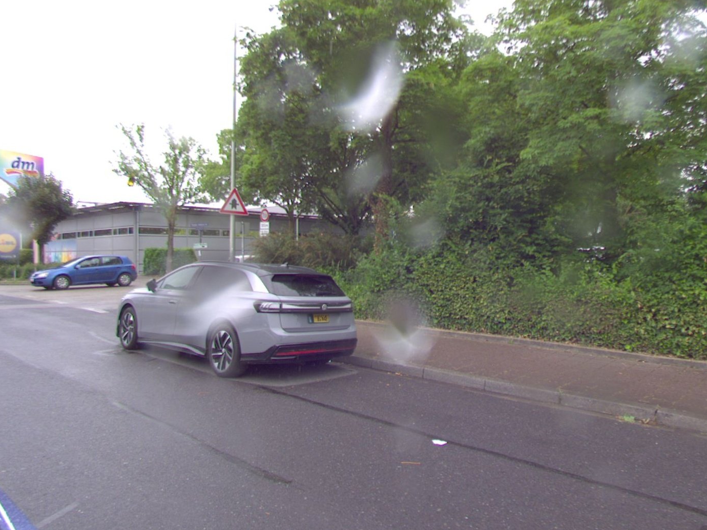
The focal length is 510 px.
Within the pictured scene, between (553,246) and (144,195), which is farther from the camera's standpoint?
(144,195)

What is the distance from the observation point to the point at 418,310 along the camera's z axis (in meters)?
10.1

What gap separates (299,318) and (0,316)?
12099mm

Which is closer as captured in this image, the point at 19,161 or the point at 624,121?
the point at 624,121

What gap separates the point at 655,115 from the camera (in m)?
6.87

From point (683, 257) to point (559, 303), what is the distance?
1917 millimetres

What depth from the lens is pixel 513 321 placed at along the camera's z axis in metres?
8.72

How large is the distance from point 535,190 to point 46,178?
3465cm

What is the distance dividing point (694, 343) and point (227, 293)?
6431mm

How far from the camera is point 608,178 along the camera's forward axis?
31.7 feet

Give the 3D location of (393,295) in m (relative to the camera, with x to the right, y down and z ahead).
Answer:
(0.85, 0.61, 10.58)

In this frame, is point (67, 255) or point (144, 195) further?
point (67, 255)

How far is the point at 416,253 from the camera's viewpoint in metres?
10.3

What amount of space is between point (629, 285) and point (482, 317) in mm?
2522

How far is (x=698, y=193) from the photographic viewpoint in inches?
292

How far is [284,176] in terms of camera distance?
1758 centimetres

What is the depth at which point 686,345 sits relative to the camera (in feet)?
22.1

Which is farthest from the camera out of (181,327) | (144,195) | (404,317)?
(144,195)

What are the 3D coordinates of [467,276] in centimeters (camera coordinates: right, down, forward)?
(212, 22, 931)

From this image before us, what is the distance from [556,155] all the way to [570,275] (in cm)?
193

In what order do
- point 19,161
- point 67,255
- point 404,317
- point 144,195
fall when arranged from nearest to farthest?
point 404,317, point 144,195, point 19,161, point 67,255

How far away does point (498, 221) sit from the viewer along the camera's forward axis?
30.1 ft

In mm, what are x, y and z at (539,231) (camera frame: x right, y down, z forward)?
(3470, -600, 9216)
